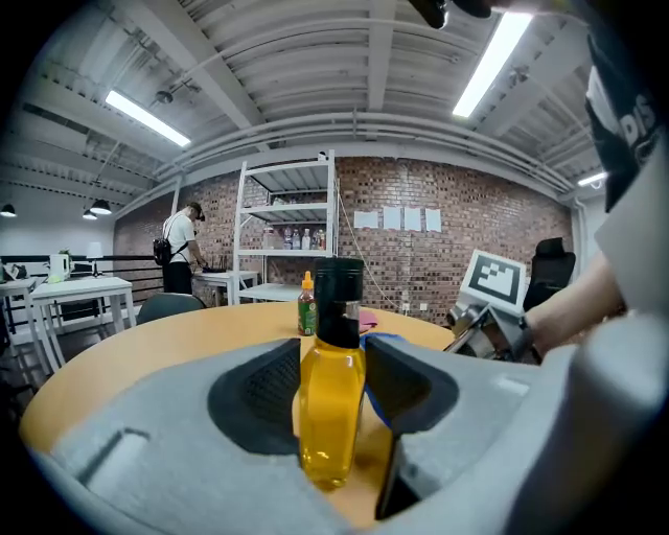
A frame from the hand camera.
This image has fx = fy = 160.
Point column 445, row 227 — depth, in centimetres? 181 centimetres.
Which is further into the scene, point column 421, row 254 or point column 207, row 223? Point column 207, row 223.
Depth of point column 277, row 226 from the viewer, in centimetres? 204 centimetres.
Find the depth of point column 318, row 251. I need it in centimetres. 133 centimetres.
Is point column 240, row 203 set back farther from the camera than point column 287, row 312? Yes.
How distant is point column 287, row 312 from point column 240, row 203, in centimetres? 138 centimetres.
